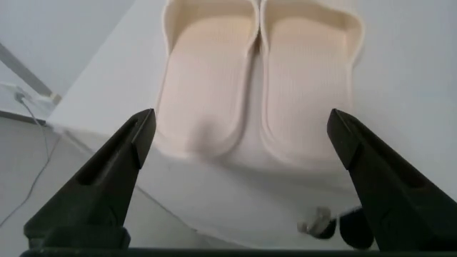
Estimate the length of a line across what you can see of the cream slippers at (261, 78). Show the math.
True size: about 17.4 cm
Edge pixels: (166, 71), (351, 86)
Apparent size = sqrt((351 - 166)^2 + (86 - 71)^2) = 186 px
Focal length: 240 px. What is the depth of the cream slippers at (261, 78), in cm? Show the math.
Distance = focal length * true size / apparent size = 240 * 17.4 / 186 = 22.5 cm
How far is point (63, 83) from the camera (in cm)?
81.3
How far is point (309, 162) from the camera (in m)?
0.19
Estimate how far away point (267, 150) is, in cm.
19.4
